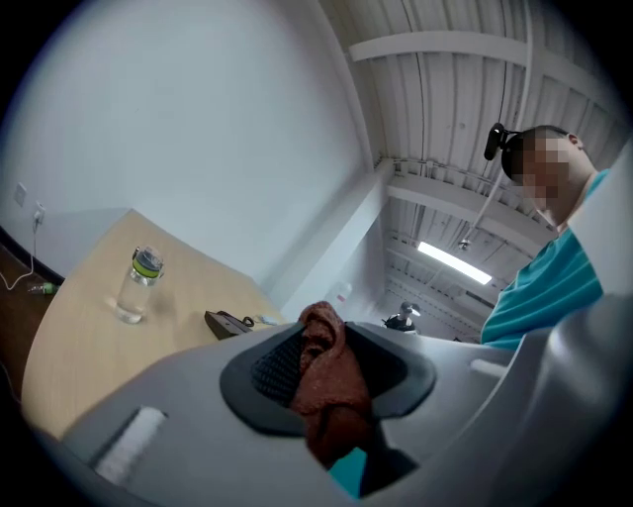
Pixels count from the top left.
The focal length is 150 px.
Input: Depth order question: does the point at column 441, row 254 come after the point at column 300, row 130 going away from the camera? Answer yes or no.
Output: Yes.
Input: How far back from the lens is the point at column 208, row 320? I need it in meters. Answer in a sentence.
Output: Looking through the camera, the point at column 208, row 320 is about 0.37m away.
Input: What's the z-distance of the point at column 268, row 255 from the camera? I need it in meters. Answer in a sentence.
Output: From where the picture was taken, the point at column 268, row 255 is about 1.23m away.
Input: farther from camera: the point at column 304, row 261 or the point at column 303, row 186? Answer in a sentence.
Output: From the camera's viewpoint, the farther of the point at column 304, row 261 and the point at column 303, row 186 is the point at column 304, row 261.
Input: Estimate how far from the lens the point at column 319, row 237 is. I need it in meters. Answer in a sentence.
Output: The range from the camera to the point at column 319, row 237 is 1.47m.
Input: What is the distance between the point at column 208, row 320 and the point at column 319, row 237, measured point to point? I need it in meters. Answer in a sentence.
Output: The Euclidean distance from the point at column 208, row 320 to the point at column 319, row 237 measures 1.21m.
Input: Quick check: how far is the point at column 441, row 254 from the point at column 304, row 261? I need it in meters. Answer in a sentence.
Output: The 3D distance between the point at column 441, row 254 and the point at column 304, row 261 comes to 1.77m.
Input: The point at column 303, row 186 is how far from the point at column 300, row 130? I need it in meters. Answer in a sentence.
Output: The distance of the point at column 300, row 130 from the point at column 303, row 186 is about 0.44m.
